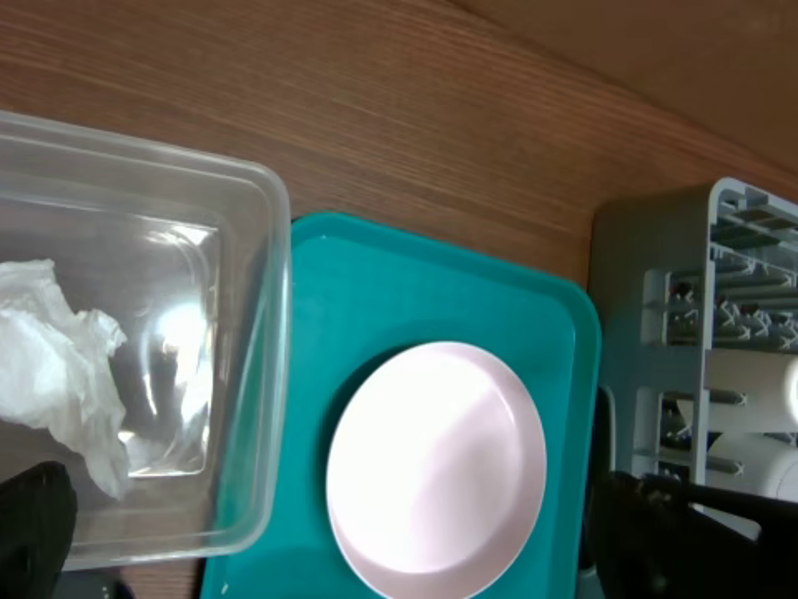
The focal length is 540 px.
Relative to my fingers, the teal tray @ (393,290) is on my right.
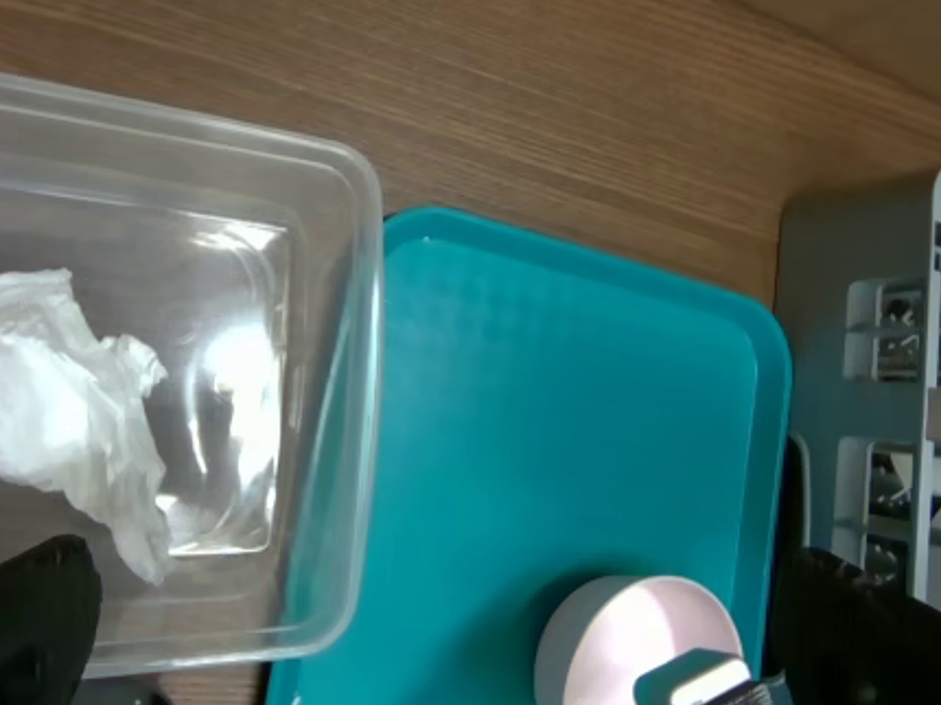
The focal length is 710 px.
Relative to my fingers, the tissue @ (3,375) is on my left.
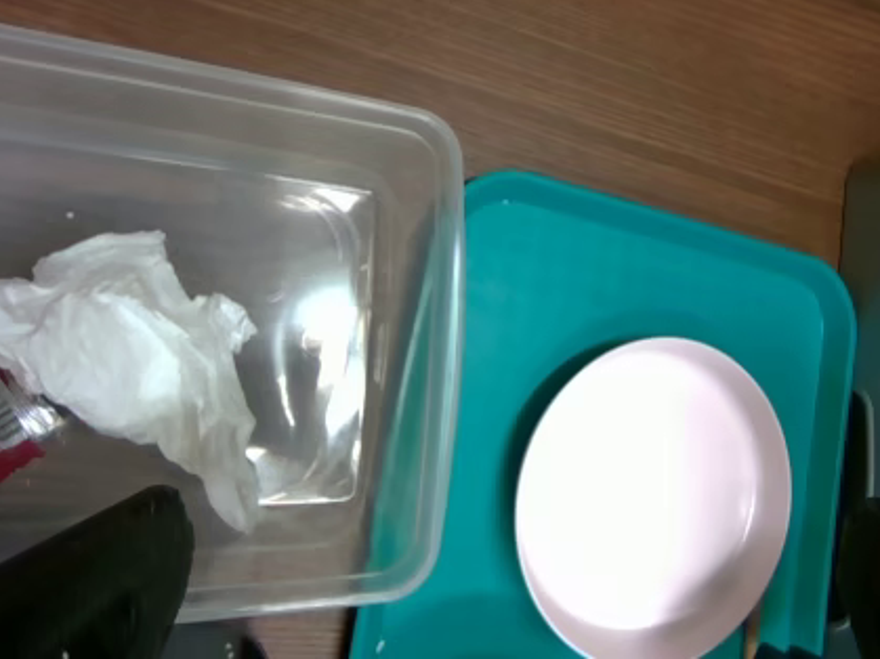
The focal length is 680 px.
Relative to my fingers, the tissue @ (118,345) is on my left.
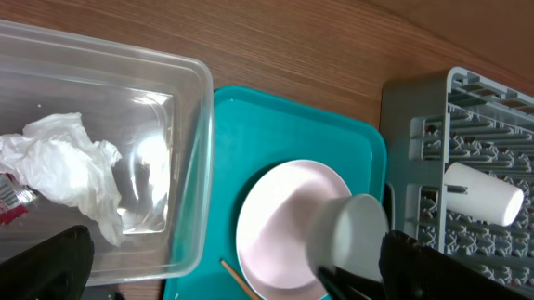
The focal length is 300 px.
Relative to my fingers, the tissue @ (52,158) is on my left.
